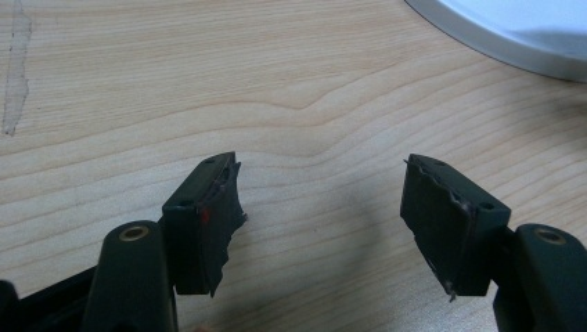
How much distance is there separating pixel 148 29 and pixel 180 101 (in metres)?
0.053

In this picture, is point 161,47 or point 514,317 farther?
point 161,47

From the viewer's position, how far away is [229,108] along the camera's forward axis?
0.446ft

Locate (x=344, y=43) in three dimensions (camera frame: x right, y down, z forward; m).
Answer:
(0.027, -0.066, 0.160)

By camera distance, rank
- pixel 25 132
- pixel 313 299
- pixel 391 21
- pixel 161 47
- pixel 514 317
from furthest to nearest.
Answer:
1. pixel 391 21
2. pixel 161 47
3. pixel 25 132
4. pixel 313 299
5. pixel 514 317

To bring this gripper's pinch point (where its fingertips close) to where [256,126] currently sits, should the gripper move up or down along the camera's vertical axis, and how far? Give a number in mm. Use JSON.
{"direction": "up", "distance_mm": 25}

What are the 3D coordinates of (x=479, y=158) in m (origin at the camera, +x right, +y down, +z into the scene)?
(0.082, -0.004, 0.132)

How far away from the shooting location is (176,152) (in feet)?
0.407

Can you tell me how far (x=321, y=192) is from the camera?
12.0cm

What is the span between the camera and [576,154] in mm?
136

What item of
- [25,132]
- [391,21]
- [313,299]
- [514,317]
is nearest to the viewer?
[514,317]

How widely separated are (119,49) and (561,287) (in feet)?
0.601

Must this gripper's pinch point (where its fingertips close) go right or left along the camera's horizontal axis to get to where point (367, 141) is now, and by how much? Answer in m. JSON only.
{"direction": "right", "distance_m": 0.023}

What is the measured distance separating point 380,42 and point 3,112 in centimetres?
18.0

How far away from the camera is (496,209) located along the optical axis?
0.219 ft

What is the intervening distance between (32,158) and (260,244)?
0.322 ft

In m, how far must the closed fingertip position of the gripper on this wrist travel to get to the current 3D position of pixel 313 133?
0.029

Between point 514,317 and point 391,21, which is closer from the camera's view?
point 514,317

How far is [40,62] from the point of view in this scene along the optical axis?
0.466 ft

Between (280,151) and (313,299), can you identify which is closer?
(313,299)

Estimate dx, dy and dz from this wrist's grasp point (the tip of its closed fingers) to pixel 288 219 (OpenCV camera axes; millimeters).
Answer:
(-11, 13, 0)

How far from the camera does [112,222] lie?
109mm

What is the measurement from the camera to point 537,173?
13.0 centimetres

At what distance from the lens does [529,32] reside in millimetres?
155

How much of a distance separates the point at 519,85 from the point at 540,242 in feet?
0.419

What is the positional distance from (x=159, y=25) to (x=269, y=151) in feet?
0.318

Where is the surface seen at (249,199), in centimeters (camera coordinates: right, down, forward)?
(-1.7, 1.3, 11.7)
